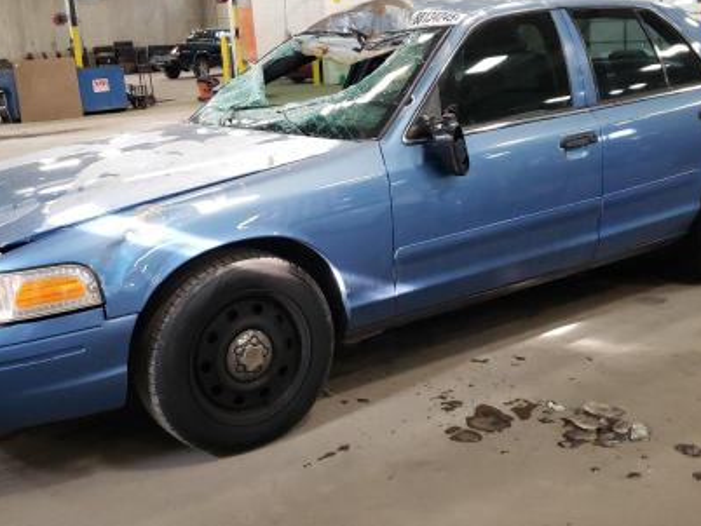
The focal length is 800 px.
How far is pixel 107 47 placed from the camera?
27.1m

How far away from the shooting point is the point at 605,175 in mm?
3422

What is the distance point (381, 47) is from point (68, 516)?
2180 mm

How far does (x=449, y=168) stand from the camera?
2.94 meters

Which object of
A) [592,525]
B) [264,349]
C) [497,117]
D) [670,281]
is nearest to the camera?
[592,525]

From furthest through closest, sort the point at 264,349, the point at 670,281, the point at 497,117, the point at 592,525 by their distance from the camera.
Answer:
the point at 670,281, the point at 497,117, the point at 264,349, the point at 592,525

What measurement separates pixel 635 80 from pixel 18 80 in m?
13.7

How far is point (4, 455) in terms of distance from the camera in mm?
2834

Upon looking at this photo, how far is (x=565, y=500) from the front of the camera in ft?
7.84

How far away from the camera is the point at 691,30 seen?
3861 mm

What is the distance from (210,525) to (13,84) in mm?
14485

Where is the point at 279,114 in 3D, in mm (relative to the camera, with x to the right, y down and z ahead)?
(-310, -654, 3496)

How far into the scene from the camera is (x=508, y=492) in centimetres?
244

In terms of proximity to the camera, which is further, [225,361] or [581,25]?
[581,25]

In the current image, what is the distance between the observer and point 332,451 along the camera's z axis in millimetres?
2724

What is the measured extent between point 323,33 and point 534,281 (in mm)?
1548

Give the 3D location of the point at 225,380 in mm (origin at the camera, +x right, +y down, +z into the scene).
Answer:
(-407, 383, 2630)

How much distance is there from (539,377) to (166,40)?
31.8m

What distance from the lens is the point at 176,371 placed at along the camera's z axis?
98.9 inches

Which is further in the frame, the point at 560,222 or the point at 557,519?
the point at 560,222

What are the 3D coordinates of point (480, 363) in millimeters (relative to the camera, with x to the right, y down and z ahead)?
(535, 412, 3352)

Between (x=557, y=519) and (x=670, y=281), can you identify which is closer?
(x=557, y=519)

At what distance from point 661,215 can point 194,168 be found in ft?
7.16
